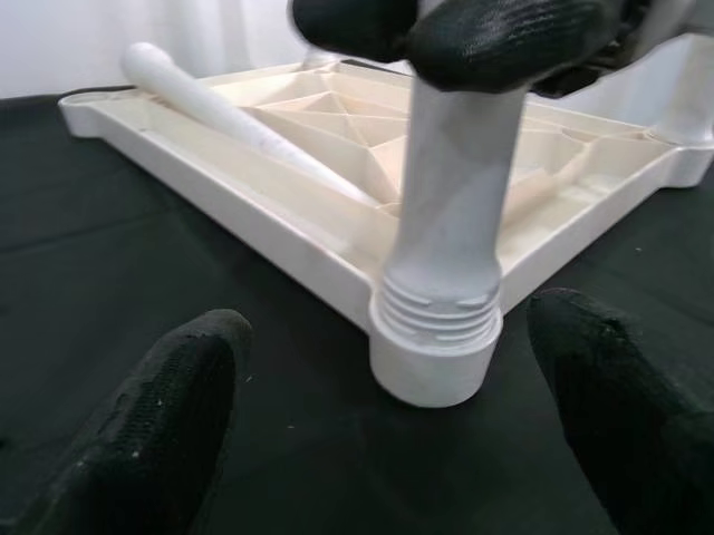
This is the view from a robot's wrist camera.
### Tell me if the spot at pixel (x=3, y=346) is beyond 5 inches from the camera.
Yep

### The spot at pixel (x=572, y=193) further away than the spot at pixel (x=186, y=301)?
Yep

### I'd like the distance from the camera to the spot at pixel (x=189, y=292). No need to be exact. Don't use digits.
Nine inches

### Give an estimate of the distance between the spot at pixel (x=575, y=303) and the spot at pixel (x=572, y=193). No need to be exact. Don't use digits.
Eleven inches

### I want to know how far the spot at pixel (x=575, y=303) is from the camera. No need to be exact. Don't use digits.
Three inches

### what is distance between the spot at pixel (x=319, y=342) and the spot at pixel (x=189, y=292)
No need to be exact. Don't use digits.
Three inches

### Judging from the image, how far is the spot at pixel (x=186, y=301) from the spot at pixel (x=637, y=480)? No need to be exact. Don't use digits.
Eight inches

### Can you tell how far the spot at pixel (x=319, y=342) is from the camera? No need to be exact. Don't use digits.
Eight inches

